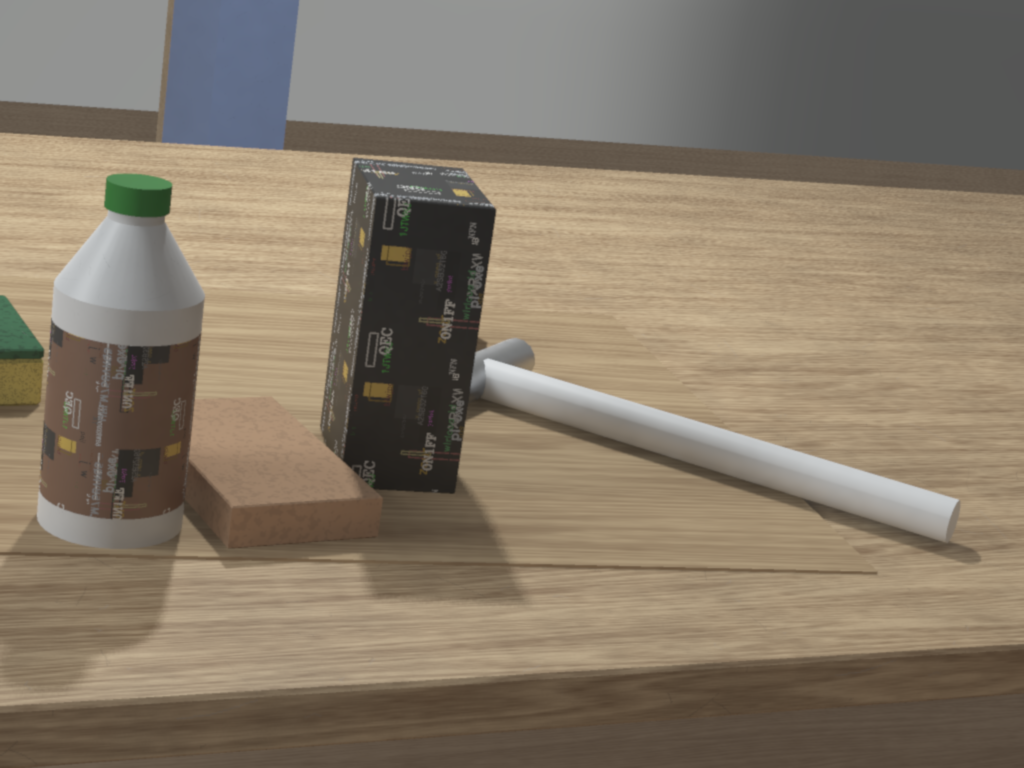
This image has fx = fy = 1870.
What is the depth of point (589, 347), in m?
1.307
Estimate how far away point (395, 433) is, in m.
0.987
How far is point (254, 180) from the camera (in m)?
1.653
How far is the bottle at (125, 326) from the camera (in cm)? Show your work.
True size ≈ 17.4 cm
Edges: (105, 547), (140, 174)
Apparent size = √((140 − 105)² + (547 − 174)²) = 375 px
Distance = focal length × true size / apparent size = 1870 × 17.4 / 375 = 86.8 cm
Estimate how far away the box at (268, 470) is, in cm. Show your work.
True size ≈ 8.3 cm
Edges: (187, 474), (350, 468)
Apparent size = √((350 − 187)² + (474 − 468)²) = 163 px
Distance = focal length × true size / apparent size = 1870 × 8.3 / 163 = 95.2 cm
